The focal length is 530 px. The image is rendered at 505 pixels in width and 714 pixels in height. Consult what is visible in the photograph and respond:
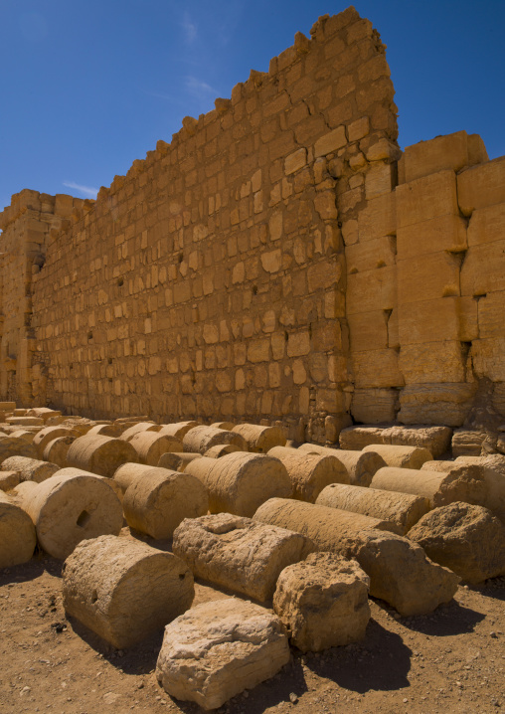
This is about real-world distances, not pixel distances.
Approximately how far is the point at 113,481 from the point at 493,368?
3.74 meters

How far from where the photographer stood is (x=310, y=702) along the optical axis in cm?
208

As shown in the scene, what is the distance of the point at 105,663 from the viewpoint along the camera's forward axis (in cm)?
245

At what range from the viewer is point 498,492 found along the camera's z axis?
3.67m

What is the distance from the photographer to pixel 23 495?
4375mm

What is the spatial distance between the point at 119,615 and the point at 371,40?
21.0ft

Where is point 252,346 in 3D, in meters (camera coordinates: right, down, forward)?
(-0.01, -0.15, 7.62)

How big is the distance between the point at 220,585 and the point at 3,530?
160 cm

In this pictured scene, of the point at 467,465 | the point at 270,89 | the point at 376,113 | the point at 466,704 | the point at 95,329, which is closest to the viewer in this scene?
the point at 466,704

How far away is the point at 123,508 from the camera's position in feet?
14.4

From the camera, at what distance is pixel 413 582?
8.97 ft

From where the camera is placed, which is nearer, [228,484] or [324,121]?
[228,484]

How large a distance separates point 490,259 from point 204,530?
377 centimetres

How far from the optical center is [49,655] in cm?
255

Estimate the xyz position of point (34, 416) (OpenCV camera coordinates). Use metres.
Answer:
(-4.39, 1.19, 10.66)

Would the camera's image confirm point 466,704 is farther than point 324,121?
No

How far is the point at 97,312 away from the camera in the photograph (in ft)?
40.7

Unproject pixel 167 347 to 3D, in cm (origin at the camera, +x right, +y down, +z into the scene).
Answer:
(-154, -17, 961)

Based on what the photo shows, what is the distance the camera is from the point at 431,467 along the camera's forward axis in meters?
4.22

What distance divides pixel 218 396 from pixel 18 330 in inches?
441

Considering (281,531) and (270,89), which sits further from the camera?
(270,89)

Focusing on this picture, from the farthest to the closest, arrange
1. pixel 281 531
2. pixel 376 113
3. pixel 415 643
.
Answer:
1. pixel 376 113
2. pixel 281 531
3. pixel 415 643

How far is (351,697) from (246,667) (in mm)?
430
